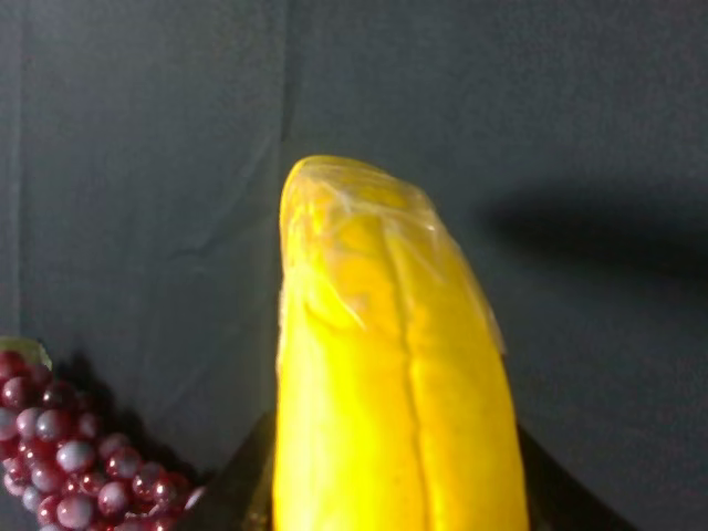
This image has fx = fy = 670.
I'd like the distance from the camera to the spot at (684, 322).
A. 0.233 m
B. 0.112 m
A. 0.233 m
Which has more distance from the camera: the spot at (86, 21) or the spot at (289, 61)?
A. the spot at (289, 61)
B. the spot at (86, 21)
B. the spot at (86, 21)
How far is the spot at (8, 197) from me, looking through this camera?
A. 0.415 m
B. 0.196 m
A. 0.415 m
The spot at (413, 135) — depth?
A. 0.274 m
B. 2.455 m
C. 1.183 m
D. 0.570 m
A. 0.274 m
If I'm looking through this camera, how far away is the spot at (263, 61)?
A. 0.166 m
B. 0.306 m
B. 0.306 m
